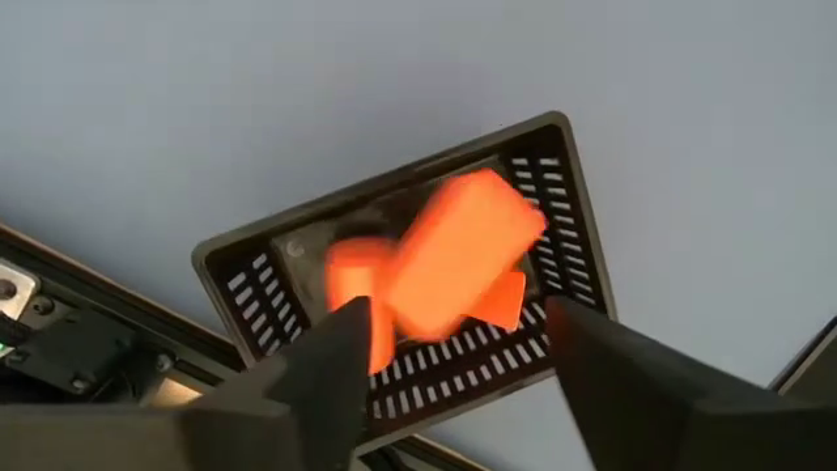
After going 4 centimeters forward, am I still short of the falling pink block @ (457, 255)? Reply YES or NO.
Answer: YES
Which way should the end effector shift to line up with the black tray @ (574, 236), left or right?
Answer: right
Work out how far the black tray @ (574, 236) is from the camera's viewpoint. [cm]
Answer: 19.0 centimeters
